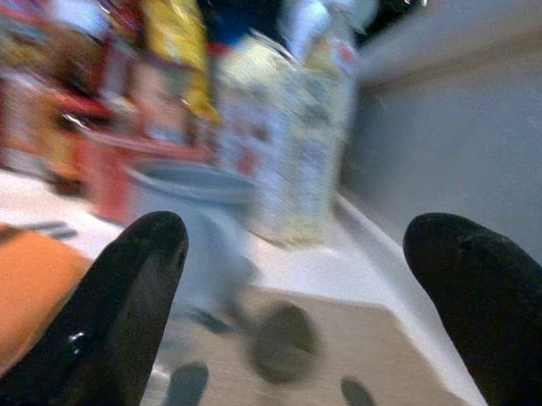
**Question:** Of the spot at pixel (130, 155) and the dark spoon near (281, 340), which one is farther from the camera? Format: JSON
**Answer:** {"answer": "spot at pixel (130, 155)"}

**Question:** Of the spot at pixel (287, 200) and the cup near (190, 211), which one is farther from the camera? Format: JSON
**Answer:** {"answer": "spot at pixel (287, 200)"}

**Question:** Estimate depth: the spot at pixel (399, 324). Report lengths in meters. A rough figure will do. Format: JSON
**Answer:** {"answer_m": 0.25}

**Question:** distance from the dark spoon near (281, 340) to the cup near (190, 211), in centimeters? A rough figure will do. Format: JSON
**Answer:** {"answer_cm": 9}

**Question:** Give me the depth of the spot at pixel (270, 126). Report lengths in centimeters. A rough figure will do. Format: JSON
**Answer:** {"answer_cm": 35}

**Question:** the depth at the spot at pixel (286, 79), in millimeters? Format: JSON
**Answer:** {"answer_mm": 329}

